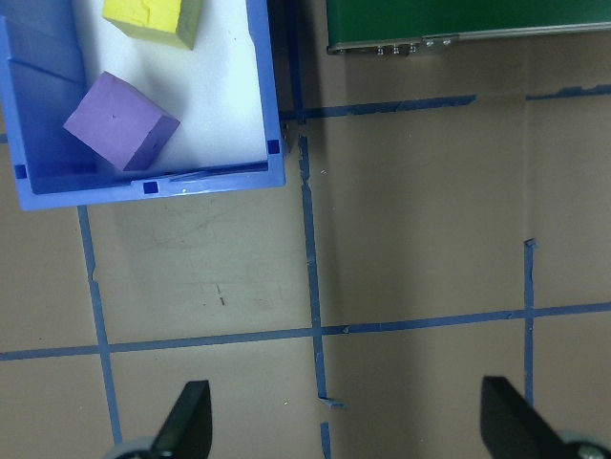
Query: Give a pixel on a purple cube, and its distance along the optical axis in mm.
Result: x=119, y=120, 366 mm
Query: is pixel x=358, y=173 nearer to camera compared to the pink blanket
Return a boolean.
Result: I can't answer that: there isn't a pink blanket in the photo.
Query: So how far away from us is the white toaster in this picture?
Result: I can't see the white toaster here.
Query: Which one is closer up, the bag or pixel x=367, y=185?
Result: I don't see any bag in this image.
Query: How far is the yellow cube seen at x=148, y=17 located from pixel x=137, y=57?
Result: about 67 mm
